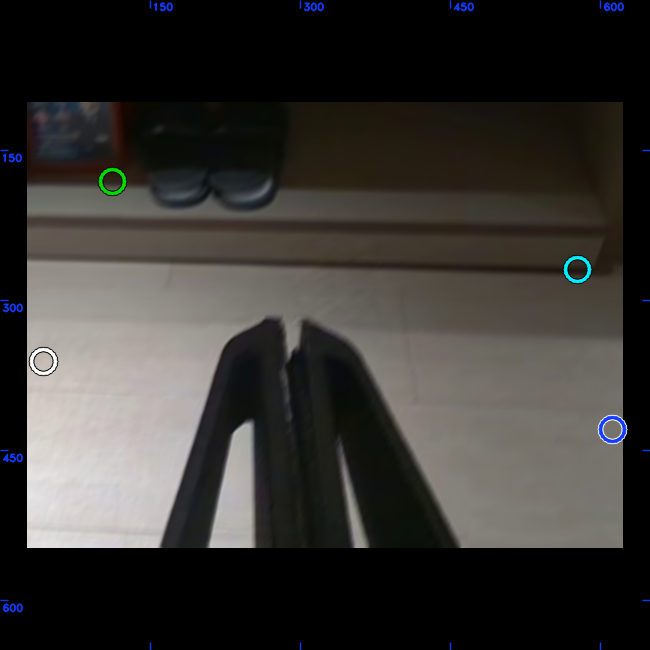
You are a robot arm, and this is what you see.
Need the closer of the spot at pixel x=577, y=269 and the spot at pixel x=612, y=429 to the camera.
the spot at pixel x=612, y=429
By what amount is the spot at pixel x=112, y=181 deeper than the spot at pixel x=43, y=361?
roughly 6.3 inches
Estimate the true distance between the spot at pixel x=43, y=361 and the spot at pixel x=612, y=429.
roughly 26.5 inches
